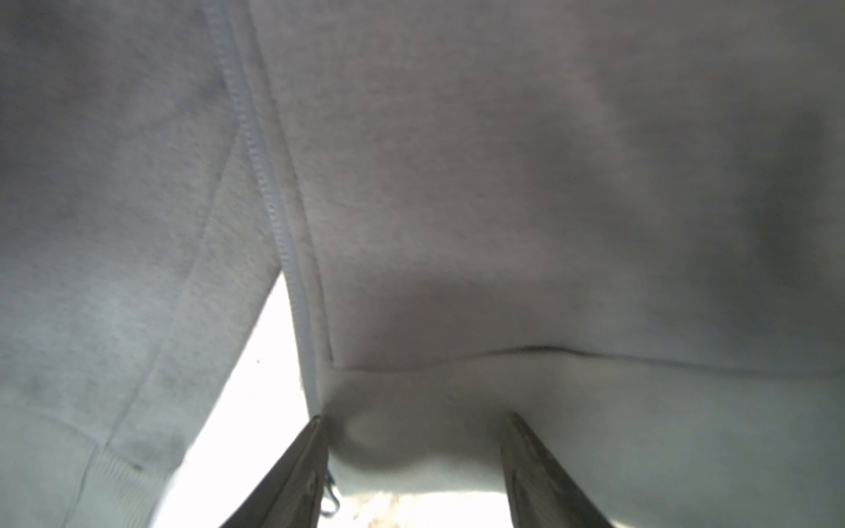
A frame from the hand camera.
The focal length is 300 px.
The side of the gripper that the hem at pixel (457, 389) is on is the right.
